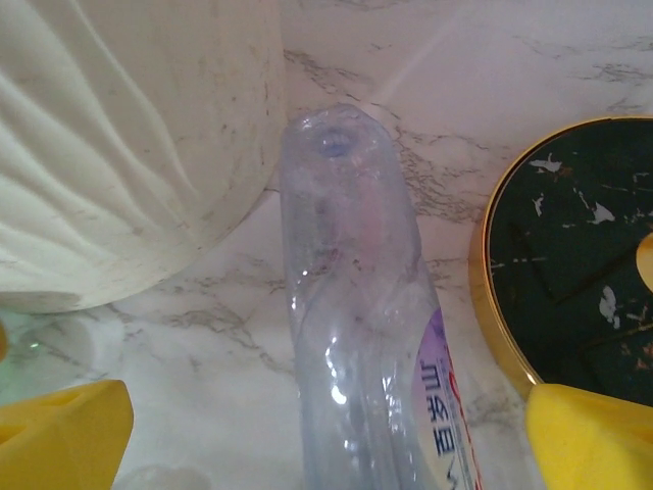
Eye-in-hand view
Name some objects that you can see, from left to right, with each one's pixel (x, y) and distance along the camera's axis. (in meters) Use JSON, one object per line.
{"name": "white ribbed pot", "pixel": [135, 136], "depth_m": 0.115}
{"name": "clear plastic bottle", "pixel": [362, 299], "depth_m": 0.127}
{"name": "dark green round tin", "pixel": [563, 231], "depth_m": 0.164}

